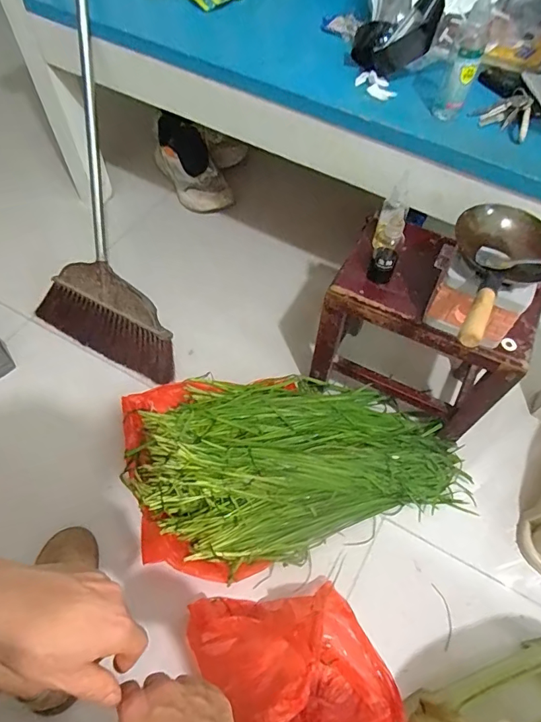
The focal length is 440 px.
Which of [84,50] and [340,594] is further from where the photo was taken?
[84,50]

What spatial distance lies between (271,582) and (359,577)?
0.140 m

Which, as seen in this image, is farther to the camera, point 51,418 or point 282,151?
point 51,418

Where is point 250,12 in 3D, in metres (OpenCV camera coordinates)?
(-0.034, -0.590, 0.794)

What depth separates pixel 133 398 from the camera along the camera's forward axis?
0.783 metres

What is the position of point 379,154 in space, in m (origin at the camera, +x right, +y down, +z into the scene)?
(0.154, -0.289, 0.640)

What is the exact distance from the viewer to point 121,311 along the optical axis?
2.815 feet

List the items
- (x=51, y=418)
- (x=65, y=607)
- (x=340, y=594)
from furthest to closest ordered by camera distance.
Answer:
1. (x=51, y=418)
2. (x=340, y=594)
3. (x=65, y=607)

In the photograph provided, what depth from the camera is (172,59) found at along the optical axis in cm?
69.2

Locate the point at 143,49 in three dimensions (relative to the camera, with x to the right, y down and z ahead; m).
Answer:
(-0.193, -0.473, 0.711)

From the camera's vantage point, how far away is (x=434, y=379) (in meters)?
0.892

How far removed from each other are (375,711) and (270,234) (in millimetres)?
938

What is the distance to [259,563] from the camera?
26.28 inches

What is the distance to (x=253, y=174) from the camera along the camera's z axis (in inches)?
40.38

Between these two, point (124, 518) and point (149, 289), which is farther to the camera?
point (149, 289)

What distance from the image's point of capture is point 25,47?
0.829 m

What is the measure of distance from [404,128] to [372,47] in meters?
0.126

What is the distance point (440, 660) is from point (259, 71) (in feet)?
3.148

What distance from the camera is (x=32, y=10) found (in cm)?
77.8

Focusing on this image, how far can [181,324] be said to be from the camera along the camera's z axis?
3.489 ft

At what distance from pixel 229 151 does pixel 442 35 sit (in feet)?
2.119

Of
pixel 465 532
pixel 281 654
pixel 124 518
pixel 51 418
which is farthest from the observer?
pixel 465 532

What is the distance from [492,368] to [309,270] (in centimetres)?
52.8
